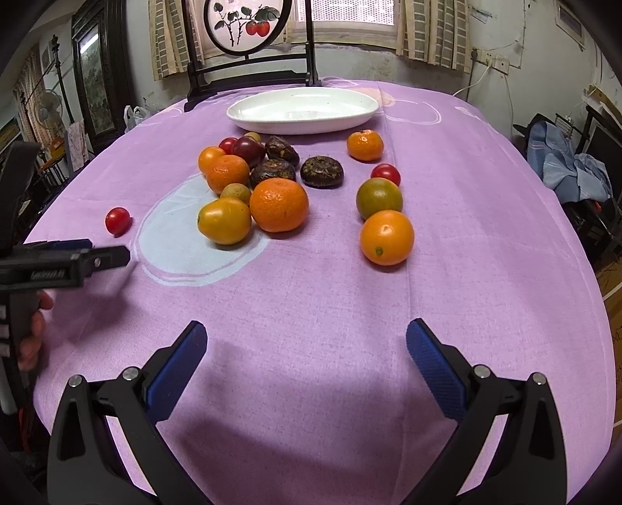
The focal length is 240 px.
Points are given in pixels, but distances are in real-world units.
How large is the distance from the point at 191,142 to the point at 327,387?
0.389 metres

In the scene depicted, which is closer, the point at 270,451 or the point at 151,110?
the point at 270,451

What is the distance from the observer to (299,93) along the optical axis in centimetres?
42.1

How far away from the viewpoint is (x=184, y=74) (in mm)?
960

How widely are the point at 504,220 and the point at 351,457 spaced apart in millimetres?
236

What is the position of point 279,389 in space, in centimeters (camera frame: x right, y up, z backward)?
(-1.5, -7.2, -11.1)

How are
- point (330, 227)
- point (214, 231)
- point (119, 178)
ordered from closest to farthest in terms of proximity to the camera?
1. point (214, 231)
2. point (330, 227)
3. point (119, 178)

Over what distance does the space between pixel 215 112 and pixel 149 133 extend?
16.1cm

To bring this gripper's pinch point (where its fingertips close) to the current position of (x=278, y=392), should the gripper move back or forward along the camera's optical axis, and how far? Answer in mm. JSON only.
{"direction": "back", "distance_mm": 19}

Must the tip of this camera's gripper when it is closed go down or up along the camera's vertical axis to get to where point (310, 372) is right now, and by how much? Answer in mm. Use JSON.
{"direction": "down", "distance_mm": 27}

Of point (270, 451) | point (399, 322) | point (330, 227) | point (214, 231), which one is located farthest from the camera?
point (330, 227)

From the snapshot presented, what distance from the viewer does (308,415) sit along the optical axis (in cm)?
10.1

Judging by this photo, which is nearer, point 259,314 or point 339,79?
point 259,314

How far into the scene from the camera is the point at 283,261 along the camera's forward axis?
16.9 cm

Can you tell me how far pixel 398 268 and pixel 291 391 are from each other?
0.105 m

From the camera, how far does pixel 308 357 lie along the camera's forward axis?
4.83 inches

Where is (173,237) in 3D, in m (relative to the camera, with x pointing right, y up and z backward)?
(-0.122, 0.015, -0.191)

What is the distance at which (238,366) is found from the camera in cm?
12.0

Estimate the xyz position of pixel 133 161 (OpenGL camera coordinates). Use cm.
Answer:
(-30.9, 16.4, -31.7)

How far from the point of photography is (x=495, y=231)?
167 millimetres

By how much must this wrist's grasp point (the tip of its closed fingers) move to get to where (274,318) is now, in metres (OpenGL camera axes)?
(-0.022, -0.002, -0.011)

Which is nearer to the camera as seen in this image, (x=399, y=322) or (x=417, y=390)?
(x=417, y=390)

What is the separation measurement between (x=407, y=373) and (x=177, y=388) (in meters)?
0.113

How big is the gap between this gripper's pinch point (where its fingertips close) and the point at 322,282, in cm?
3.2

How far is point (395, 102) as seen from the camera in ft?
1.294

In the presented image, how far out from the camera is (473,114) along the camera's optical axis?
0.390 m

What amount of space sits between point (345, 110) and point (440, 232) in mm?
317
